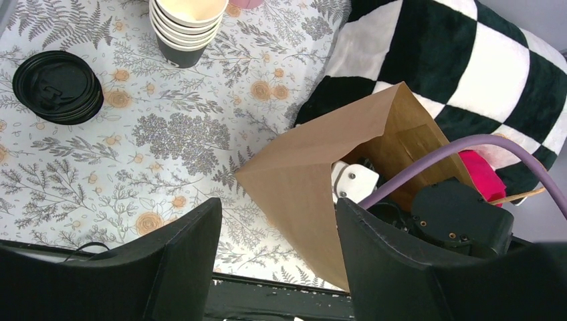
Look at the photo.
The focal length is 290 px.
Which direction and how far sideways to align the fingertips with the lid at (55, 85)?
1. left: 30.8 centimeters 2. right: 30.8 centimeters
1. left: 30.8 centimeters
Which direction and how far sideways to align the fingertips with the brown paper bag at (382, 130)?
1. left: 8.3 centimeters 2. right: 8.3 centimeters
2. right: 8.3 centimeters
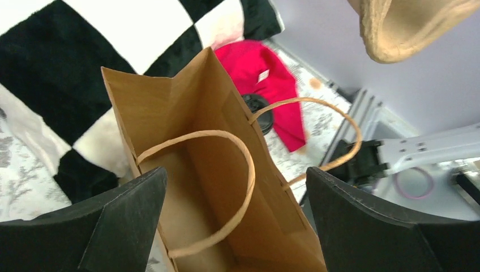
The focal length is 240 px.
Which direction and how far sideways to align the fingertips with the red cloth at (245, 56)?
Right: 1.2 centimeters.
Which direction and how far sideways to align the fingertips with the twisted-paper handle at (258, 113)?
Right: 1.9 centimeters.
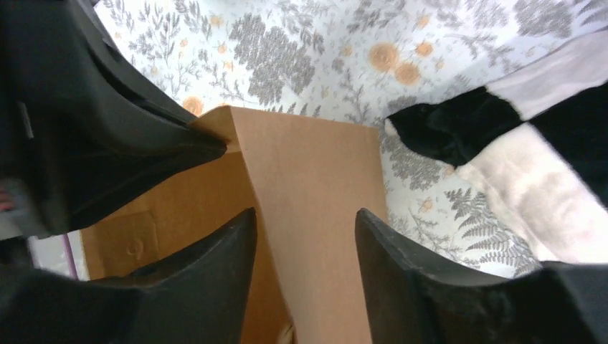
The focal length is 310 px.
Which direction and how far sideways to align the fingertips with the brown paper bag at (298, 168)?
Left: 0.4 centimeters.
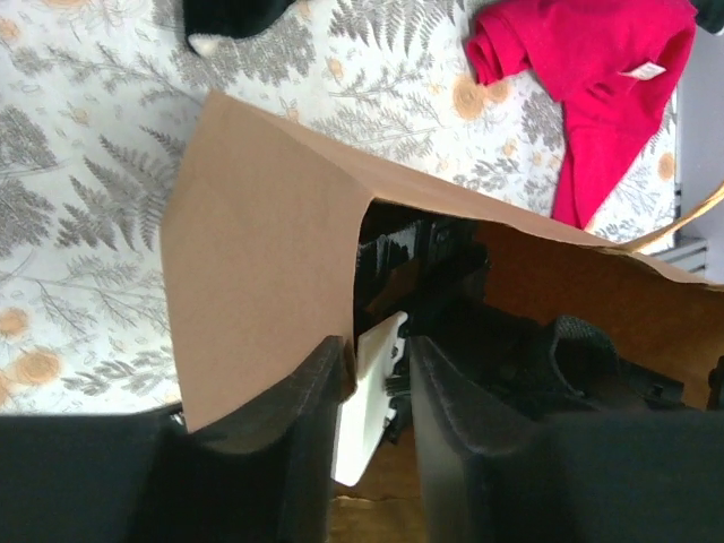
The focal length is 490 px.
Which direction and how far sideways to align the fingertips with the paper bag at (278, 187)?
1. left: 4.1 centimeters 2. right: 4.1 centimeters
1. left: 4.1 centimeters
